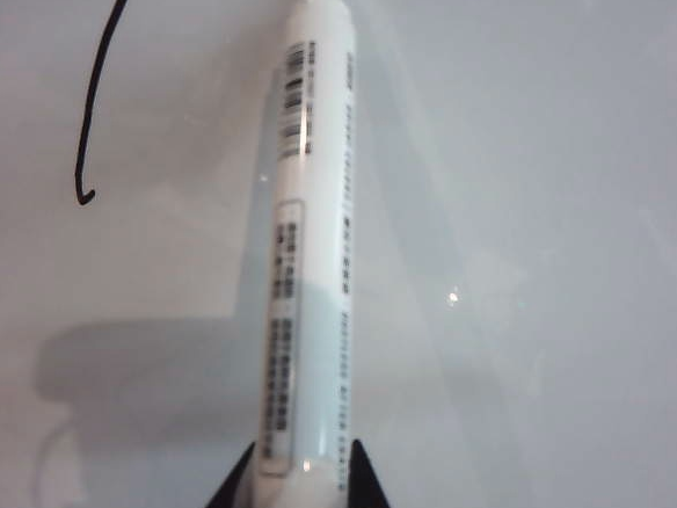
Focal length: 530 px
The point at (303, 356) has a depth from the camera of 0.082 m.
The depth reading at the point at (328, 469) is 0.080 m.
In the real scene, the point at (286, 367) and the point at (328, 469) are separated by 0.016 m, point to point.
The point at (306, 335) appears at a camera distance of 0.083 m.
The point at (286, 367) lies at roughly 0.082 m from the camera.
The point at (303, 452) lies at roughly 0.078 m from the camera.
